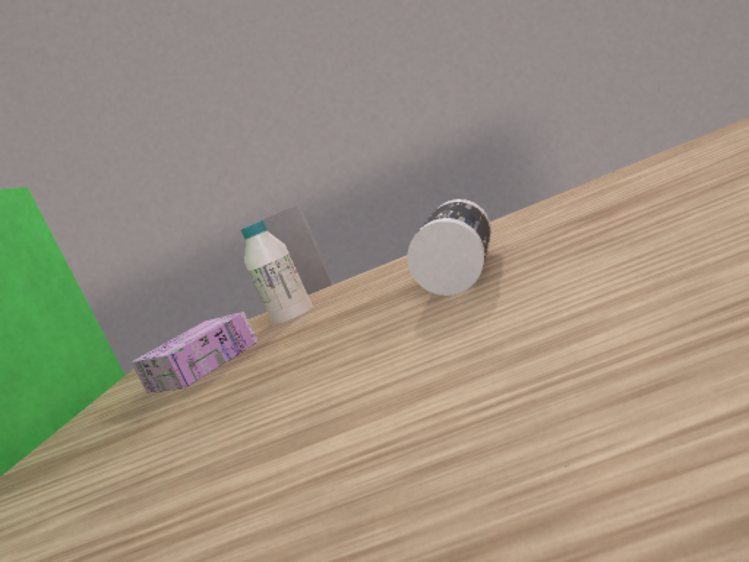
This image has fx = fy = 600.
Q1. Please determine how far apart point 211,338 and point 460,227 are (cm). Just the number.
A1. 29

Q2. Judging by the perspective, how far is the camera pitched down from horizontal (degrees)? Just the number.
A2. 10

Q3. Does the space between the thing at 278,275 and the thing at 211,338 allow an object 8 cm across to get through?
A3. no

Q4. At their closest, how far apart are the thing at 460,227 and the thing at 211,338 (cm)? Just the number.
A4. 21

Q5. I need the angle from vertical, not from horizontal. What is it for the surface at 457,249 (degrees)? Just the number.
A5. 0

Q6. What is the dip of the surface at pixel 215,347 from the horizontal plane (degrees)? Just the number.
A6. 90

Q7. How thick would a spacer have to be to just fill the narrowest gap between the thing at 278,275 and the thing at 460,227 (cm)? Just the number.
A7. 18

